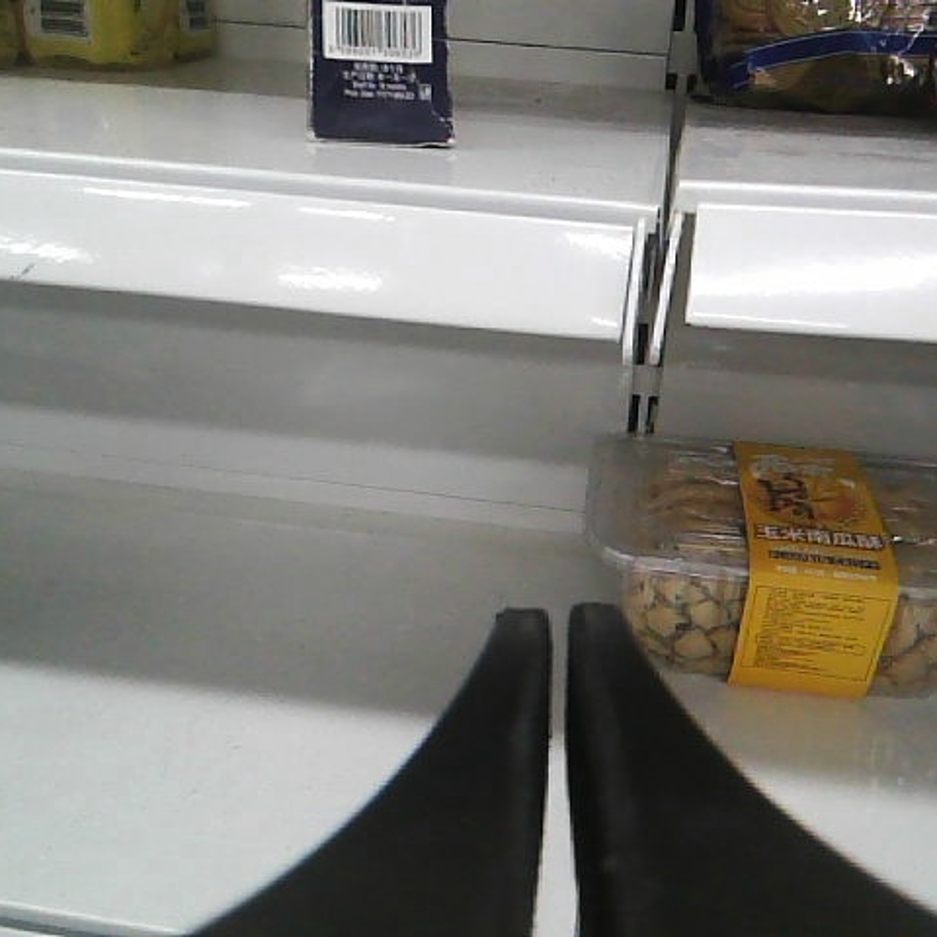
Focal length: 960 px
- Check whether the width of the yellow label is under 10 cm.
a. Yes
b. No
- a
